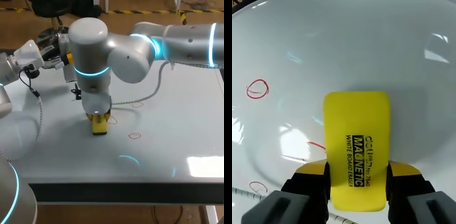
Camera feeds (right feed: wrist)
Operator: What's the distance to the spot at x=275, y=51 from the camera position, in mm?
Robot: 132 millimetres from the camera.
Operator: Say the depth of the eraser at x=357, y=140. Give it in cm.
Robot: I'd estimate 8.8 centimetres.
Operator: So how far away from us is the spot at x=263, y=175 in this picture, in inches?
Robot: I'd say 5.6 inches.
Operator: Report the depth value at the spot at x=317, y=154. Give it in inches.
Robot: Approximately 5.0 inches.
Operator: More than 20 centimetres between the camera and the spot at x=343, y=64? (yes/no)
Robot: No.
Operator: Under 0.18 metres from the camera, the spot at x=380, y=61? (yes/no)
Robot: Yes.
